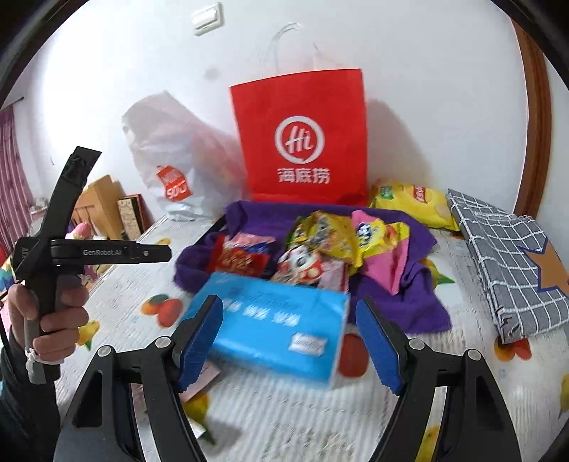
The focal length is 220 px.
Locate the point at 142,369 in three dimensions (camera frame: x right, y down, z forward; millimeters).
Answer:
(-50, 44, 53)

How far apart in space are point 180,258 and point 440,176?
0.544 metres

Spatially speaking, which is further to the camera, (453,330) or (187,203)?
(187,203)

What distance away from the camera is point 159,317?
0.261 m

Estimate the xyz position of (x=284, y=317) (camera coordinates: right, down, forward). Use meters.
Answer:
(-0.004, 0.065, 0.181)

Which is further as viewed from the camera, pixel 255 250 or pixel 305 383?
pixel 255 250

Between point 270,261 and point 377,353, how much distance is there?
0.724ft

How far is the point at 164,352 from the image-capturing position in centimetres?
6.4

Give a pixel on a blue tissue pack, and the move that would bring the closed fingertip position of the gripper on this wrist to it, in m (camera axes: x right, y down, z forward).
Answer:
(270,323), offset (-0.017, 0.034, 0.049)

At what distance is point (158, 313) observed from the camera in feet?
0.879

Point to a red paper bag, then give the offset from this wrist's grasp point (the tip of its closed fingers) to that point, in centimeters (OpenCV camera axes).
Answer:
[302,135], offset (2.1, -21.1, 20.1)

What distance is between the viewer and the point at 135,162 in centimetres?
39.6

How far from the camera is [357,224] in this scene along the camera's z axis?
290mm

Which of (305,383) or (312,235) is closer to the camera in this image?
(305,383)

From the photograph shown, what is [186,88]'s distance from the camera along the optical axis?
43.4 cm

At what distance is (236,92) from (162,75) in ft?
1.218

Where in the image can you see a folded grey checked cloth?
[505, 256]

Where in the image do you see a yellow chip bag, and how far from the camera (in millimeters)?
[413,203], 357 millimeters

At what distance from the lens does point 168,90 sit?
44.4cm

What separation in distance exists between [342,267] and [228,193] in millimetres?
298

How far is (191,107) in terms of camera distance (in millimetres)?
466
